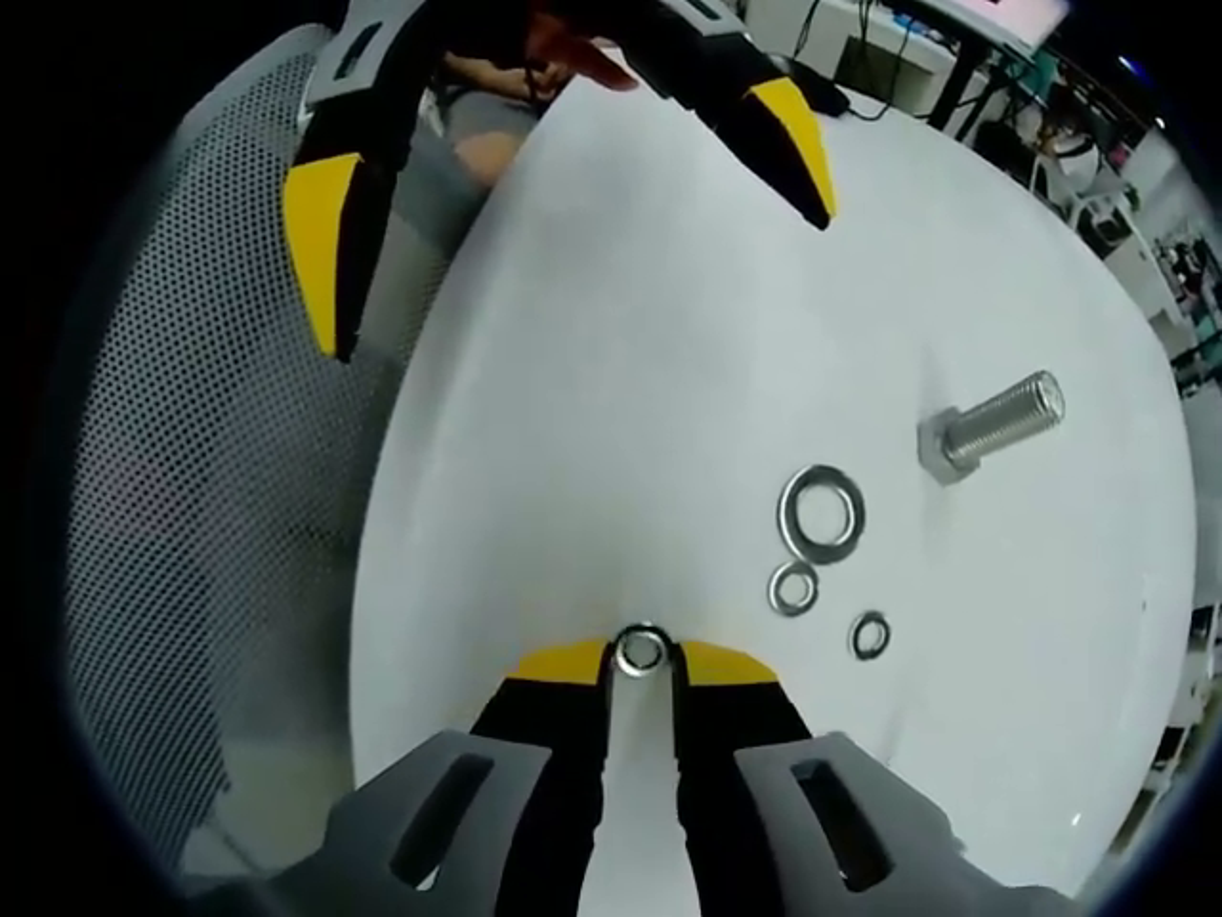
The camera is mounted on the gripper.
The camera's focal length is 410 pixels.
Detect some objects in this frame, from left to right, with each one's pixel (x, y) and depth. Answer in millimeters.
metal washer: [650, 633]; 123 mm
metal washer: [799, 568]; 128 mm
metal washer: [800, 547]; 128 mm

